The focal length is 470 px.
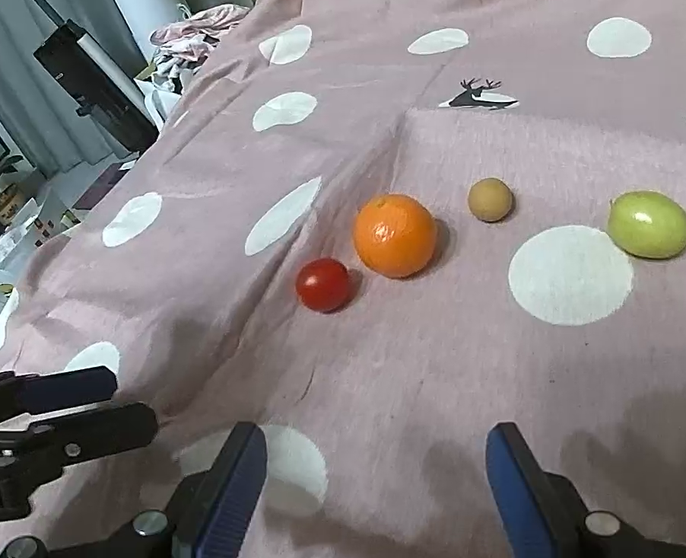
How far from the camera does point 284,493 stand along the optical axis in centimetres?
19.5

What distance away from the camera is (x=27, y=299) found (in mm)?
395

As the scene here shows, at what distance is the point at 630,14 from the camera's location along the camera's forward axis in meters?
0.360

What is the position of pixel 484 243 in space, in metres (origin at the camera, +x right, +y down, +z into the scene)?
(0.081, -0.021, 0.262)

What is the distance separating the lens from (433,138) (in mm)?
313

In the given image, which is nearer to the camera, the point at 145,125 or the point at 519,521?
the point at 519,521

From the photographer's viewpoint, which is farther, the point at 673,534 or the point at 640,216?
the point at 640,216

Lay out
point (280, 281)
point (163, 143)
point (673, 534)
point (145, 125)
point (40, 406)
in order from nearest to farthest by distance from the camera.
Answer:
point (673, 534) < point (40, 406) < point (280, 281) < point (163, 143) < point (145, 125)

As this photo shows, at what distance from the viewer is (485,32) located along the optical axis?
18.14 inches

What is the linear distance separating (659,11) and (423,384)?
1.483 ft

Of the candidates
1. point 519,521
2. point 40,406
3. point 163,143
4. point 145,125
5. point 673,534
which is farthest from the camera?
point 145,125

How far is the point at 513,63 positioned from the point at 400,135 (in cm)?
18.1

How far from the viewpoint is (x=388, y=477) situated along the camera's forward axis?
7.44 inches

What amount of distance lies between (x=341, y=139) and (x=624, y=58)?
0.281 metres

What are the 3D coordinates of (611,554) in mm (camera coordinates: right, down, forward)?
(43, 45, 57)

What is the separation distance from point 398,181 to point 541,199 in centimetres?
9.5

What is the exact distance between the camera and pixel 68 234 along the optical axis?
1.532 ft

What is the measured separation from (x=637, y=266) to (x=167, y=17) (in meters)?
1.182

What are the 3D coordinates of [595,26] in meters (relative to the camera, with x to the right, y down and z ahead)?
(0.254, -0.270, 0.382)

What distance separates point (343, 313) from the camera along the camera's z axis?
10.27 inches

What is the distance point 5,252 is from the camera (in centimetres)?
80.6

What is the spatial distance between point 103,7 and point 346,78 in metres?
1.270

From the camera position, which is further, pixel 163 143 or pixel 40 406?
pixel 163 143
